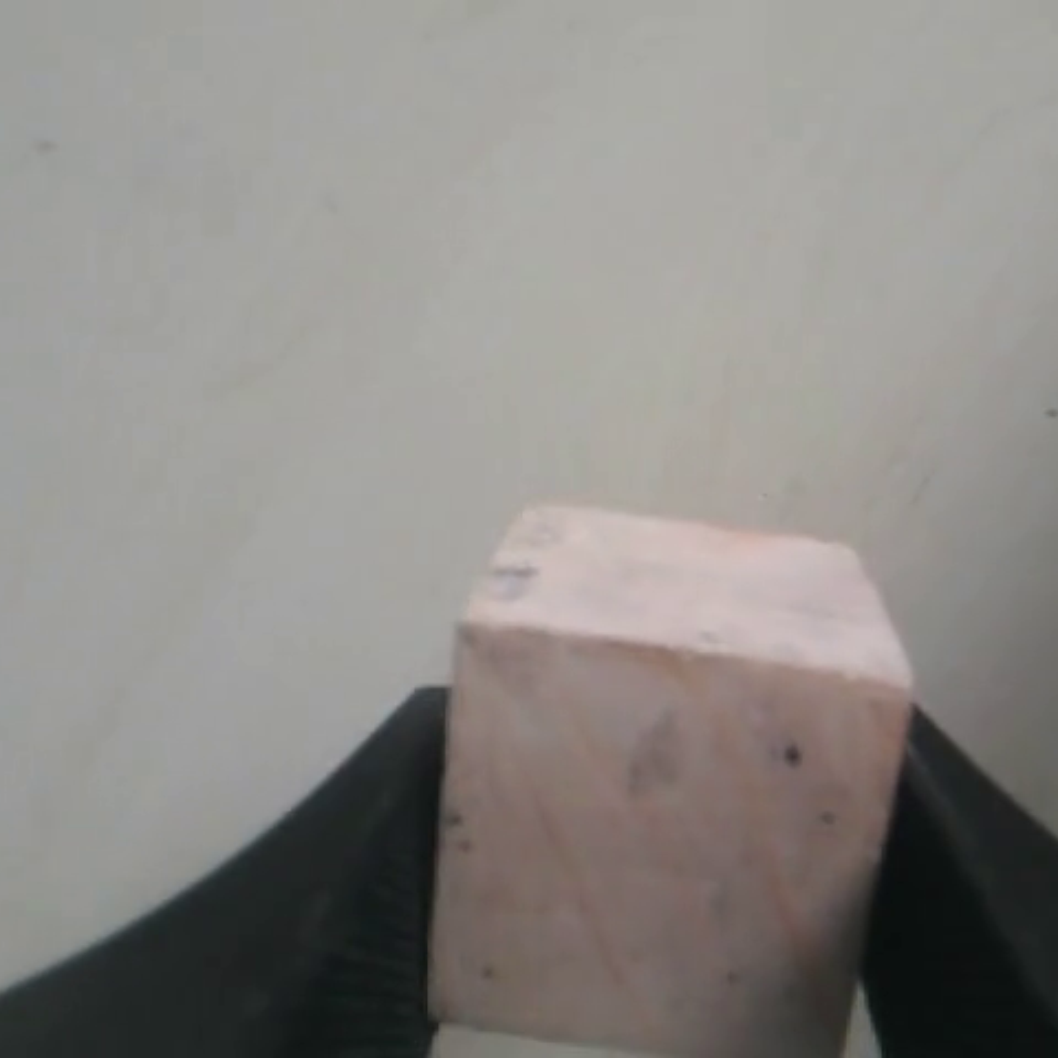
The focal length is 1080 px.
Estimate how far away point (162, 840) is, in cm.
21.3
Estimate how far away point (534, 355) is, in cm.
18.9
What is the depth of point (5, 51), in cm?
18.3
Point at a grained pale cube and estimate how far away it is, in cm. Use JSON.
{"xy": [684, 699], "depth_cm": 9.1}
